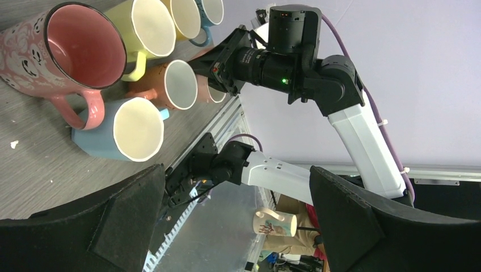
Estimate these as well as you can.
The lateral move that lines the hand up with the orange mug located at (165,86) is 11.0 cm left.
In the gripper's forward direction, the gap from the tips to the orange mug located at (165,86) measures 21.5 cm.
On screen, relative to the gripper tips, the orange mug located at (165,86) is higher.
